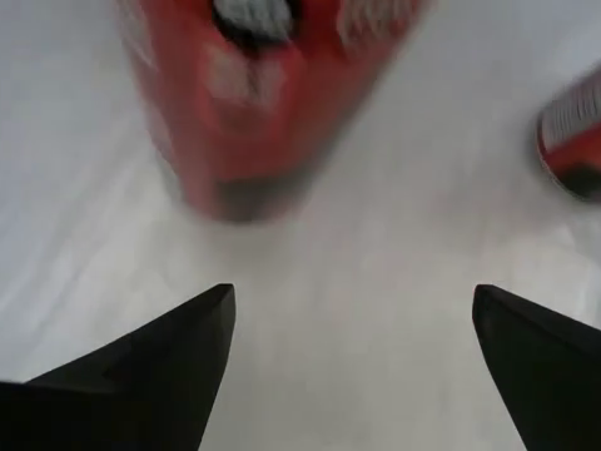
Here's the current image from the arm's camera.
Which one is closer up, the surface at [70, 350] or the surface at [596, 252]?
In this photo, of the surface at [70, 350] and the surface at [596, 252], the one closer to the camera is the surface at [70, 350].
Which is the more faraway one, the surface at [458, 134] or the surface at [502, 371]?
Out of the surface at [458, 134] and the surface at [502, 371], the one further from the camera is the surface at [458, 134].
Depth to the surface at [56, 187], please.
Seen from the camera, the surface at [56, 187] lies at a depth of 15.4 centimetres.
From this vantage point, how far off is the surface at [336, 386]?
The surface at [336, 386] is at a depth of 15.5 centimetres.
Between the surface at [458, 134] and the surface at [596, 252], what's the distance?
Between the surface at [458, 134] and the surface at [596, 252], the distance is 9.3 centimetres.
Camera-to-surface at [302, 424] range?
In this image, the depth of the surface at [302, 424] is roughly 14.9 centimetres.
